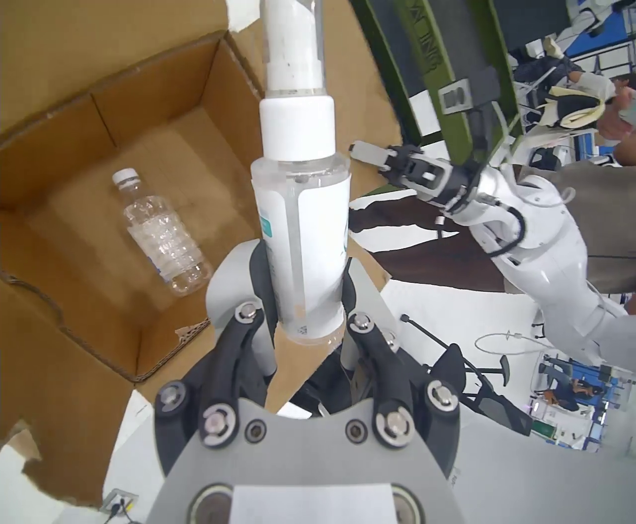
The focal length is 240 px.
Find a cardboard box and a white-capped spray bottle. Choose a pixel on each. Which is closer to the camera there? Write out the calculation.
Cardboard box: at (91, 324), depth ~ 22.3 cm
White-capped spray bottle: at (301, 180), depth ~ 8.4 cm
Comparison: 8.4 < 22.3
Answer: white-capped spray bottle
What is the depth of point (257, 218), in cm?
43.7
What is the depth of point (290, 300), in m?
0.117
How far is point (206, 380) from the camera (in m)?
0.069
